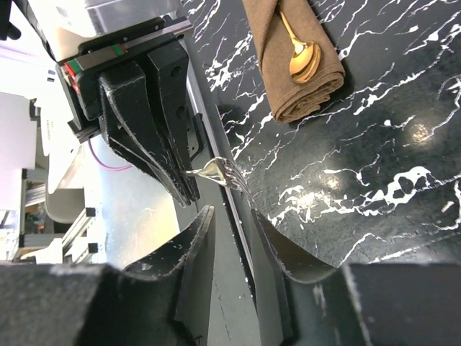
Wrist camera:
If this photo were flipped horizontally, which side of the fork near [221, 171] would the spoon near [305, 61] appear on, right or left?
1) left 2) right
=> 1
Seen from the camera, does reaching the fork near [221, 171] from its right put the hand between the spoon near [305, 61] and the fork near [221, 171]?
1) no 2) yes
=> 2
Would a depth camera at this viewpoint give the fork near [221, 171] a lesser depth reading than the spoon near [305, 61]?
1) yes 2) no
=> 1
